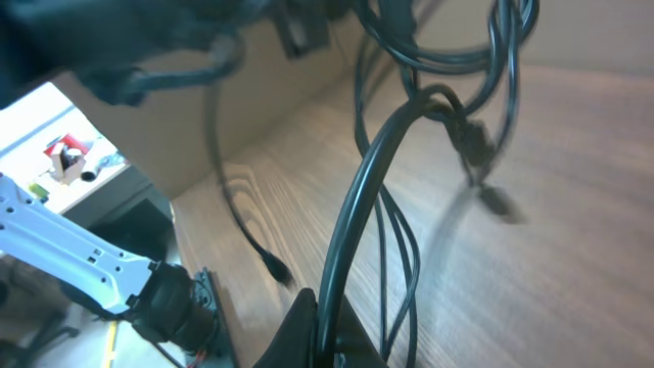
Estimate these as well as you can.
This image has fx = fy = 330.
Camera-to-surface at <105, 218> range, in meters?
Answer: About 2.16 m.
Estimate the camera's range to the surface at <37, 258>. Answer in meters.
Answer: About 0.34 m from the camera.
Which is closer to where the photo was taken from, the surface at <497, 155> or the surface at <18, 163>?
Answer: The surface at <497, 155> is closer to the camera.
